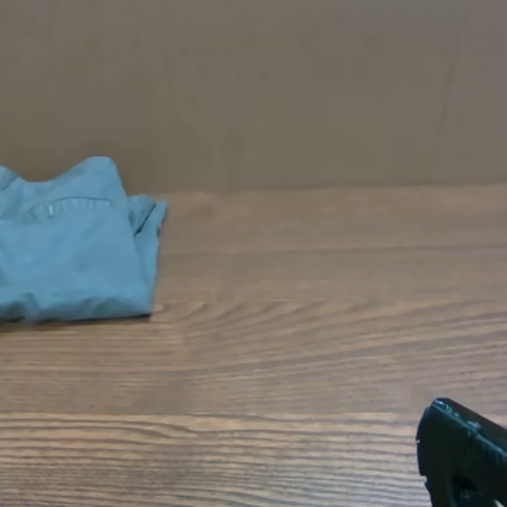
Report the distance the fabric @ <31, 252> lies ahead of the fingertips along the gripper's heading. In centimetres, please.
32.2 centimetres.
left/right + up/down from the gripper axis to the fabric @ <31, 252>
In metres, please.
0.167 metres to the left / 0.118 metres down.
